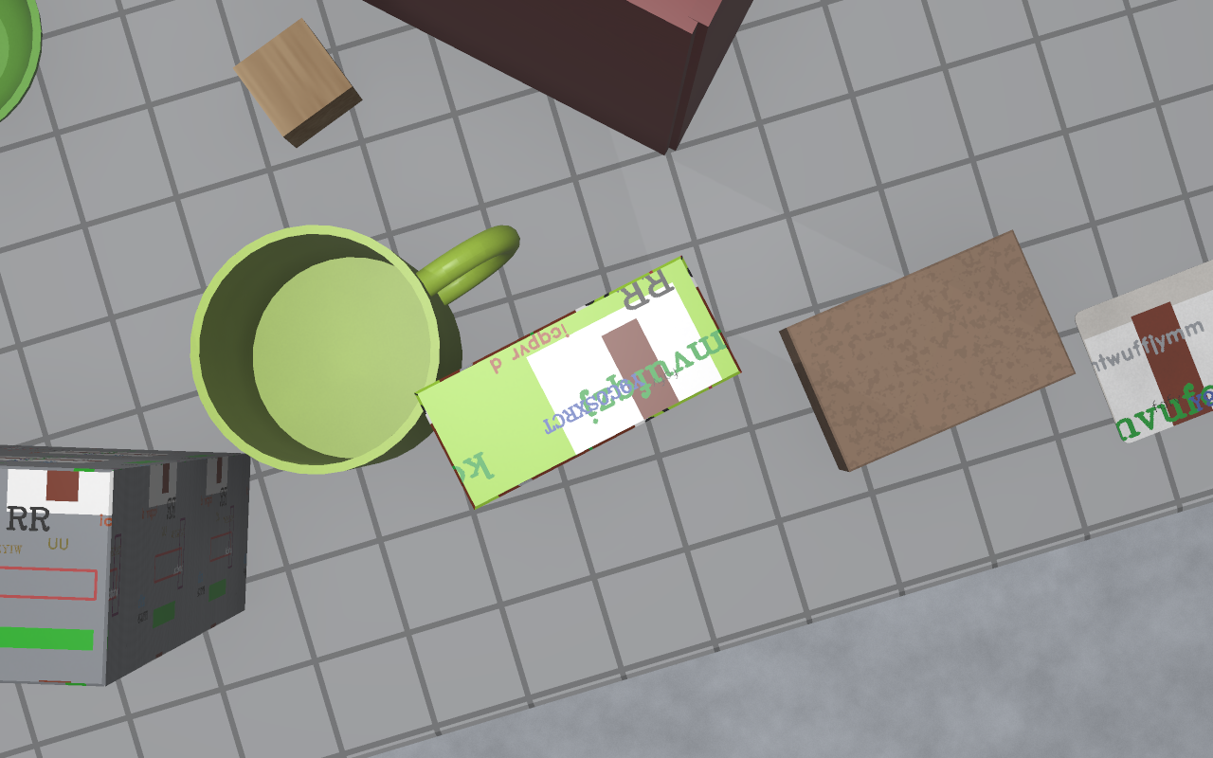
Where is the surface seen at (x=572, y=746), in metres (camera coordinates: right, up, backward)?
(-0.028, -0.306, -1.631)

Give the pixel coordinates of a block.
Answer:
[298, 83]

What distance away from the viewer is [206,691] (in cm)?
74.9

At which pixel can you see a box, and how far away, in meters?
(578, 382), 0.559 meters

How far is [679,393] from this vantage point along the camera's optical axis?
55.9cm

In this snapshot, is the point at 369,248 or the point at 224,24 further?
the point at 224,24

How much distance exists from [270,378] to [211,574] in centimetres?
9.4

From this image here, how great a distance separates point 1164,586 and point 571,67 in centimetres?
111.9

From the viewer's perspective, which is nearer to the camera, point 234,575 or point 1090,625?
point 234,575

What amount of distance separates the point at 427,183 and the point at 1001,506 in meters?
0.25

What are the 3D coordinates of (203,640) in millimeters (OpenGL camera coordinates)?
(-154, -100, -750)

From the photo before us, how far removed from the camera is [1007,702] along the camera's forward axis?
1.63 m

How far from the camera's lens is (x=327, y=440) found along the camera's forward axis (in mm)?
747

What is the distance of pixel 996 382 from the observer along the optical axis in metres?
0.72

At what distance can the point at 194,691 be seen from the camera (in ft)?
2.46

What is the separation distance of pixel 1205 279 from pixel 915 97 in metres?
0.13

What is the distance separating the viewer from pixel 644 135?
0.73 m

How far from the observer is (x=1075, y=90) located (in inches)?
29.65

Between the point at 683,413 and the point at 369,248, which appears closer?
the point at 369,248
